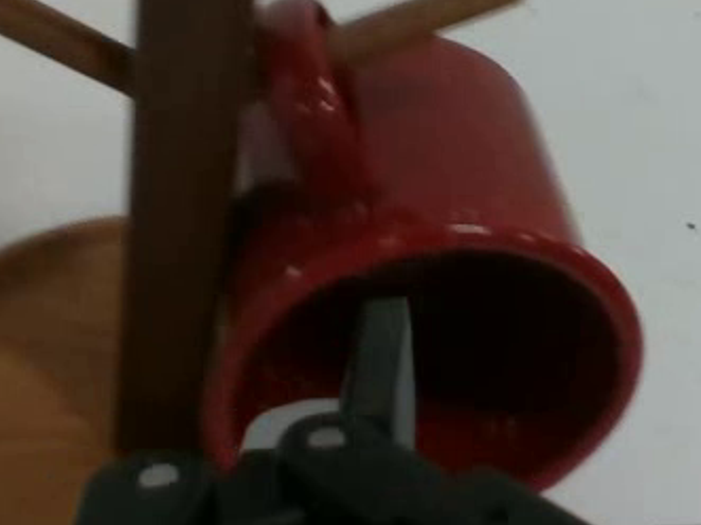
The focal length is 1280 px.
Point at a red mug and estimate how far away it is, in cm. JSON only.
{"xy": [401, 172], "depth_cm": 27.6}
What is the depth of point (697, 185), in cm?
49.8
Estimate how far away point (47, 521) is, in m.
0.321
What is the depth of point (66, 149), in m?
0.435
